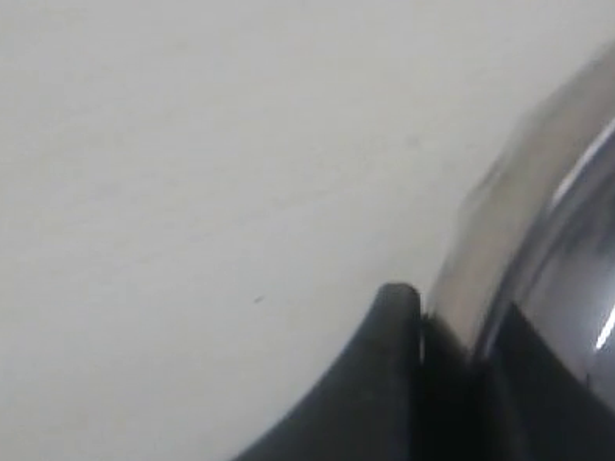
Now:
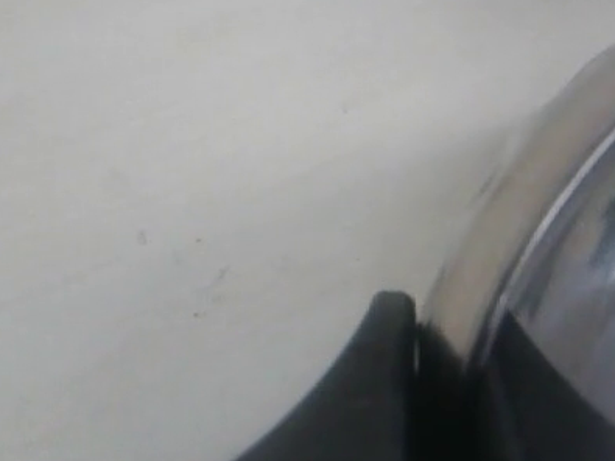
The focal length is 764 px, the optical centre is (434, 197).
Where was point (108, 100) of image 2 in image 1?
[366, 8]
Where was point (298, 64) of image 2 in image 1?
out of view
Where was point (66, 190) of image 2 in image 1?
[325, 102]
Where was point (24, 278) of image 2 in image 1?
[287, 188]
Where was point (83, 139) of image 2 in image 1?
[342, 49]
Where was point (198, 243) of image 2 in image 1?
[451, 161]
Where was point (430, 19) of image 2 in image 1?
out of view
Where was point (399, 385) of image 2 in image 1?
on the gripper
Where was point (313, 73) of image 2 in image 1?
out of view
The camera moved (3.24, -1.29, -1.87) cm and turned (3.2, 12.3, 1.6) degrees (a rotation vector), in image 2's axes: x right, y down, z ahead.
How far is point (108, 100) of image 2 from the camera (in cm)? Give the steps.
In image 1: (366, 8)
Lens distortion: small
Without the rotation = (366, 8) rotated by (-3.2, -12.3, -1.6) degrees = (192, 50)
Disparity in x = 192 - 108 = 84 px
Pixels from centre = 192 - 434 = -242 px
Depth = (focal length * move right - pixels from centre * move ahead) / disparity = (764 * 3.24 - (-242) * (-1.87)) / 84 = (2475.36 - 452.54) / 84 = 2022.82 / 84 = 24.1 cm
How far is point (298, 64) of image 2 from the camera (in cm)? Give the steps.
In image 1: out of view, so can't triangulate
Depth by eye ~ 27.4 cm
